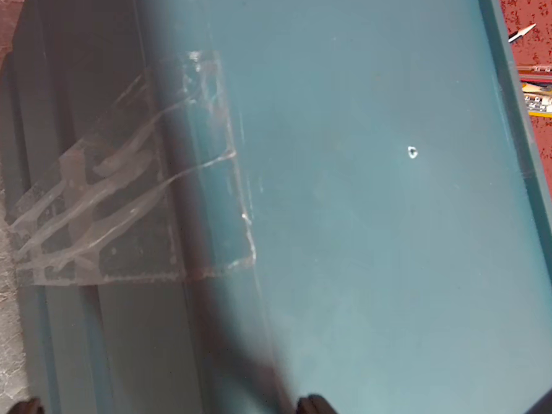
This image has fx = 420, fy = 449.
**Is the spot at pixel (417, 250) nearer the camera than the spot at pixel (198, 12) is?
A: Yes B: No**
B: No

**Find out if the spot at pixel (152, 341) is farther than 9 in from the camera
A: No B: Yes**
A: No

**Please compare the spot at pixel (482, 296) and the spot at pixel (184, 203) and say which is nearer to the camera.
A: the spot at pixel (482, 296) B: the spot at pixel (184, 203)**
B: the spot at pixel (184, 203)

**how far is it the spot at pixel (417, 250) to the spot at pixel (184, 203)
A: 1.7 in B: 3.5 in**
B: 3.5 in

